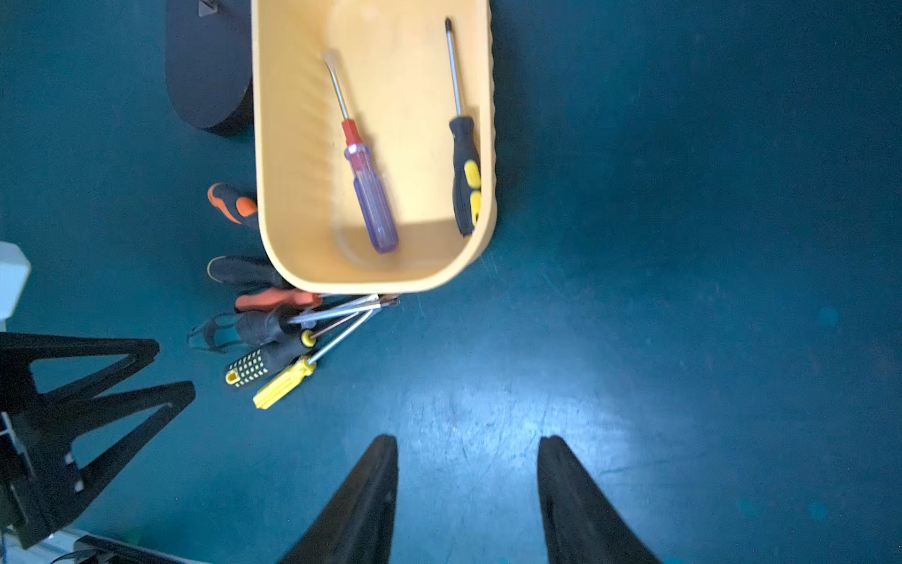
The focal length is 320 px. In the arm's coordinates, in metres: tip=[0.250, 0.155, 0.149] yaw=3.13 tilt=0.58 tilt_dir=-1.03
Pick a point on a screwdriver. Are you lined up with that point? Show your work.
Screwdriver: at (368, 184)
Spot straight below the gripper: (519, 355)
Error right in the picture ≈ -0.115 m
Error up in the picture ≈ 0.122 m
Picture right, in the arm's axes = (cos(yaw), sin(yaw)) = (cos(3.13), sin(3.13)) = (-1.000, 0.012)
Picture up, in the arm's axes = (-sin(yaw), cos(yaw)) = (-0.012, -1.000)
Move = error right × picture right + error up × picture up = -0.115 × (-1.000, 0.012) + 0.122 × (-0.012, -1.000) = (0.114, -0.123) m
New position = tip + move = (0.250, 0.155) + (0.114, -0.123) = (0.364, 0.032) m
Length of the move = √(0.114² + (-0.123)²) = 0.168 m
Lined up (within 0.02 m)? 0.168 ≥ 0.02, so no
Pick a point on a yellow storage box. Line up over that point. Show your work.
Yellow storage box: at (386, 36)
Spot straight below the gripper: (519, 355)
Error right in the picture ≈ -0.108 m
Error up in the picture ≈ 0.241 m
Picture right, in the arm's axes = (cos(yaw), sin(yaw)) = (cos(3.13), sin(3.13)) = (-1.000, 0.012)
Picture up, in the arm's axes = (-sin(yaw), cos(yaw)) = (-0.012, -1.000)
Move = error right × picture right + error up × picture up = -0.108 × (-1.000, 0.012) + 0.241 × (-0.012, -1.000) = (0.105, -0.242) m
New position = tip + move = (0.250, 0.155) + (0.105, -0.242) = (0.355, -0.087) m
Length of the move = √(0.105² + (-0.242)²) = 0.264 m
Lined up before the move (within 0.02 m)? 0.264 ≥ 0.02, so no
